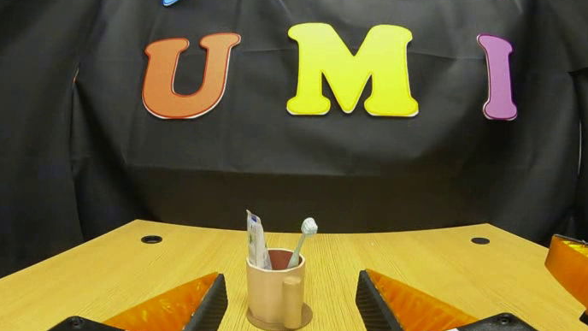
Q: Compute the norm of the vector from the coaster at (307, 319) to point (505, 282). Give it in cm.
A: The distance is about 35.6 centimeters.
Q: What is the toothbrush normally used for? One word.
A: Brushing
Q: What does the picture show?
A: A pinkish-beige mug holding a toothbrush and a tube stands on a wooden table, with orange gripper fingers in front and colorful letters on a black curtain behind.
Q: Distance of point (462, 203) from the lens? Give it in cm.
A: About 66.1 centimeters from the camera.
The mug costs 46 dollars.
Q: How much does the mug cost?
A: The mug costs 46 dollars.
Q: Who's closer to the camera, the coaster at (307, 319) or point (203, 157)?
A: That would be the coaster at (307, 319).
